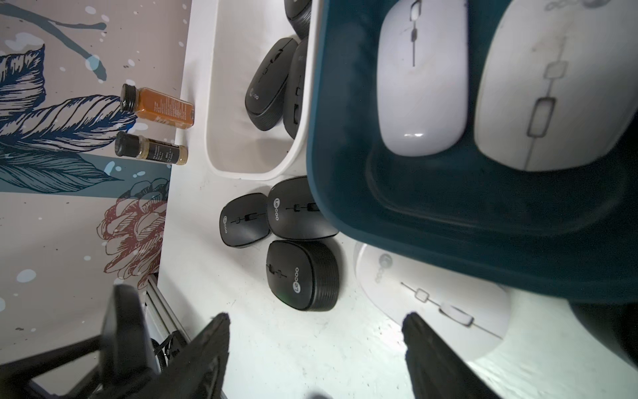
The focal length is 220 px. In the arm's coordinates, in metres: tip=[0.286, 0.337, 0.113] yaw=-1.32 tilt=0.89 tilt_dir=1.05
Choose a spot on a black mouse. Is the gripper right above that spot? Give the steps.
Black mouse: at (297, 220)
Where the gripper would land: (388, 290)
Error right in the picture ≈ -0.086 m
Error up in the picture ≈ 0.043 m
Picture right, in the arm's axes = (cos(yaw), sin(yaw)) = (cos(-1.32), sin(-1.32)) = (0.248, -0.969)
Picture up, in the arm's axes = (-sin(yaw), cos(yaw)) = (0.969, 0.248)
Move = error right · picture right + error up · picture up = -0.086 · (0.248, -0.969) + 0.043 · (0.969, 0.248) = (0.020, 0.094) m
New position = tip + move = (0.286, 0.337) + (0.020, 0.094) = (0.306, 0.431) m
Length of the move = √(0.020² + 0.094²) = 0.096 m
Lined up (within 0.02 m)? 0.096 ≥ 0.02, so no
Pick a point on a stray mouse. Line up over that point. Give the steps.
Stray mouse: at (462, 304)
Where the gripper would land: (388, 290)
Error right in the picture ≈ 0.039 m
Error up in the picture ≈ -0.001 m
Picture right, in the arm's axes = (cos(yaw), sin(yaw)) = (cos(-1.32), sin(-1.32)) = (0.248, -0.969)
Picture up, in the arm's axes = (-sin(yaw), cos(yaw)) = (0.969, 0.248)
Move = error right · picture right + error up · picture up = 0.039 · (0.248, -0.969) + (-0.001) · (0.969, 0.248) = (0.009, -0.038) m
New position = tip + move = (0.286, 0.337) + (0.009, -0.038) = (0.295, 0.299) m
Length of the move = √(0.009² + (-0.038)²) = 0.039 m
Already lined up (within 0.02 m)? 0.039 ≥ 0.02, so no
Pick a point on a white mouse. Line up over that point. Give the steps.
White mouse: at (422, 64)
Where the gripper would land: (388, 290)
Error right in the picture ≈ 0.026 m
Error up in the picture ≈ 0.136 m
Picture right, in the arm's axes = (cos(yaw), sin(yaw)) = (cos(-1.32), sin(-1.32)) = (0.248, -0.969)
Picture up, in the arm's axes = (-sin(yaw), cos(yaw)) = (0.969, 0.248)
Move = error right · picture right + error up · picture up = 0.026 · (0.248, -0.969) + 0.136 · (0.969, 0.248) = (0.138, 0.009) m
New position = tip + move = (0.286, 0.337) + (0.138, 0.009) = (0.424, 0.346) m
Length of the move = √(0.138² + 0.009²) = 0.138 m
Already lined up (within 0.02 m)? 0.138 ≥ 0.02, so no
